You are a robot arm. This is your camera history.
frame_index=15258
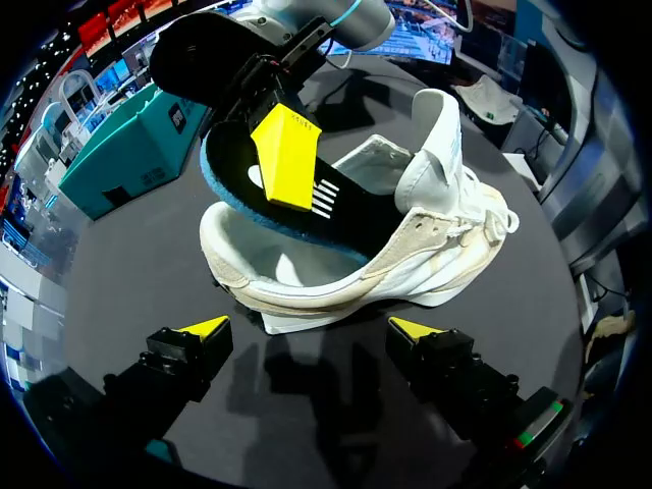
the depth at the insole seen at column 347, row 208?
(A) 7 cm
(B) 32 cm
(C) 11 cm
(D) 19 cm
C

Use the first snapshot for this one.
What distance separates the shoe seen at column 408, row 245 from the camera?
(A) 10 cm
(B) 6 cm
A

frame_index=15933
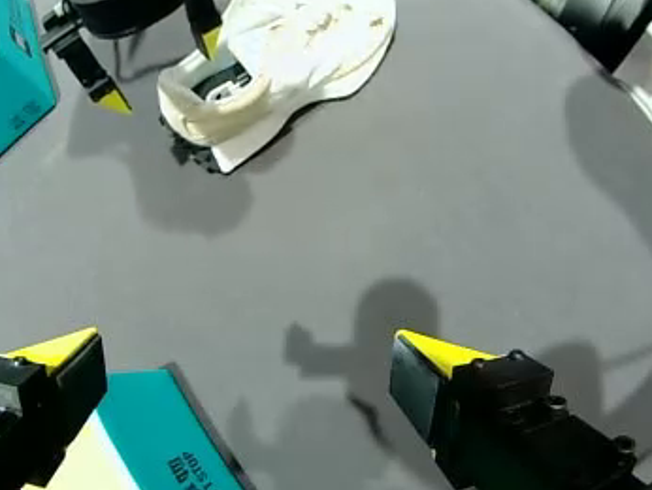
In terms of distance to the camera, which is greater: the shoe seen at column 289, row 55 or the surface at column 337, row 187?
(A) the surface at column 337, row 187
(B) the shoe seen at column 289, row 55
A

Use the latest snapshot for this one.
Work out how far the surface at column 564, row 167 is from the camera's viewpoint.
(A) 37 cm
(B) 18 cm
A

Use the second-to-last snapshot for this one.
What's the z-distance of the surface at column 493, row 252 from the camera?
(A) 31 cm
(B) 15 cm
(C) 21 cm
B

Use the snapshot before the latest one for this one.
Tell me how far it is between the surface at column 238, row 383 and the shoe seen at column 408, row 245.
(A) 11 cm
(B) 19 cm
B

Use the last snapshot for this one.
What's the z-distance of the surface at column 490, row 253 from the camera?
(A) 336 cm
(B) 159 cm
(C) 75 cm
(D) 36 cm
D

